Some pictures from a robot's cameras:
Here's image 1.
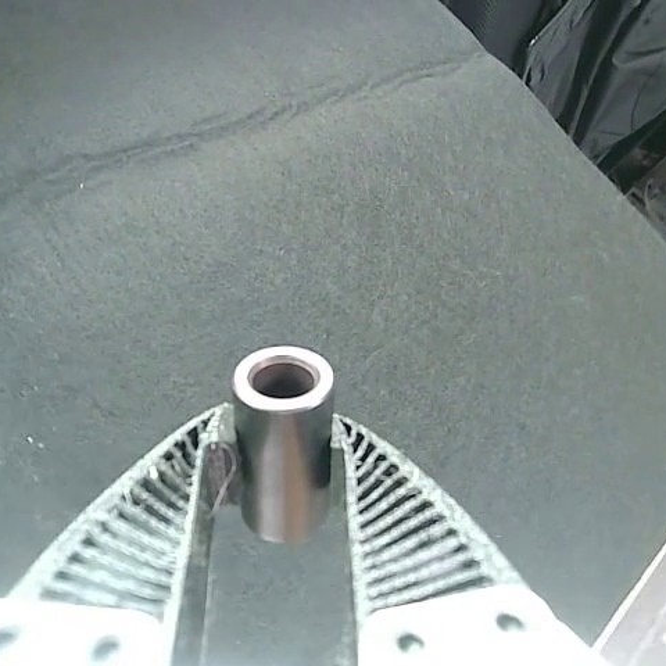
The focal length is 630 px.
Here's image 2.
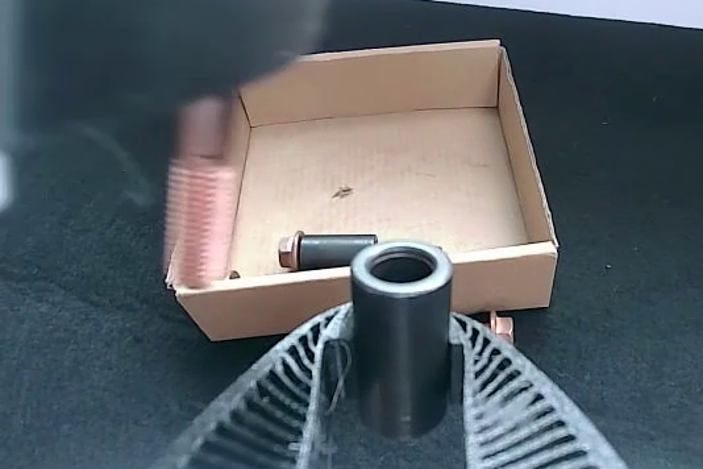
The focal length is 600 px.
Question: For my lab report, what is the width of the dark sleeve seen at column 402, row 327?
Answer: about 1.8 centimeters

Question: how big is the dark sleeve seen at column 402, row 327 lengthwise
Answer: about 4.0 centimeters

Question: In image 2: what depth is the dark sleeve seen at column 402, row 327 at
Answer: about 11.0 centimeters

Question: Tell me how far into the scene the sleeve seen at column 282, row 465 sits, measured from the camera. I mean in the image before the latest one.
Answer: about 12.1 centimeters

